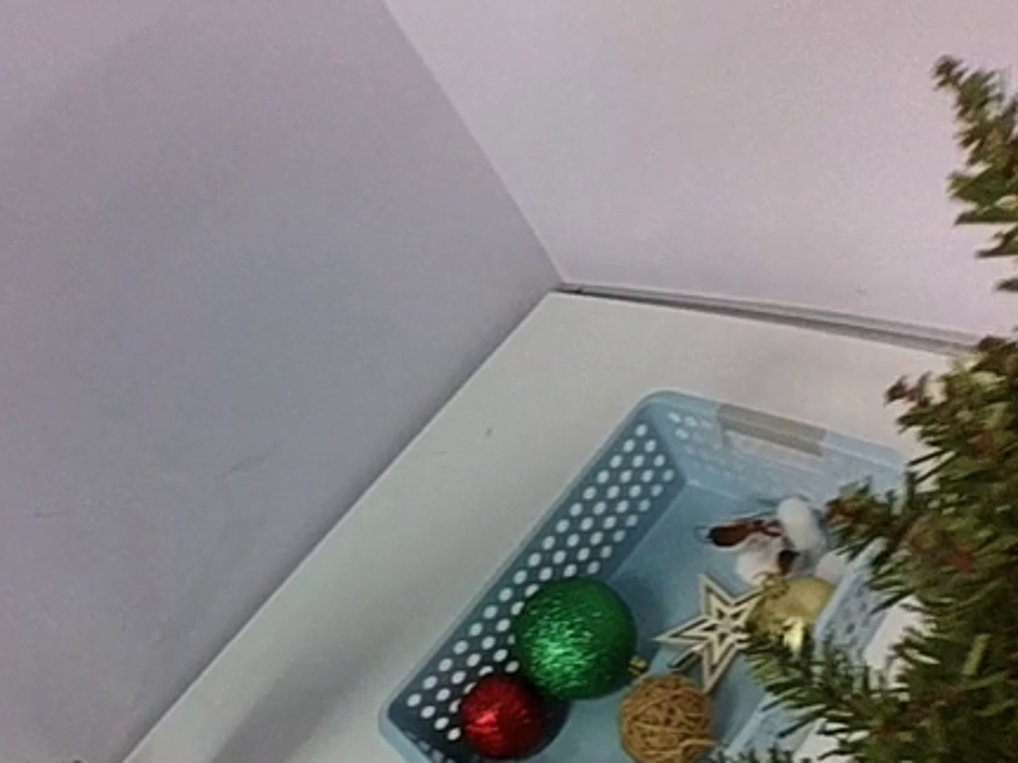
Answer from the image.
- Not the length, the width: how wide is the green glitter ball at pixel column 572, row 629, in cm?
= 7.7
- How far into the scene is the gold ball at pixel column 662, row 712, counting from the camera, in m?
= 0.422
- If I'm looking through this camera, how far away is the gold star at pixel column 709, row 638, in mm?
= 482
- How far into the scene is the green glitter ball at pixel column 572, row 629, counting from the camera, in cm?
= 47.9
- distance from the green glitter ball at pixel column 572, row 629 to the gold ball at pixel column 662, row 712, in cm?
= 8.0
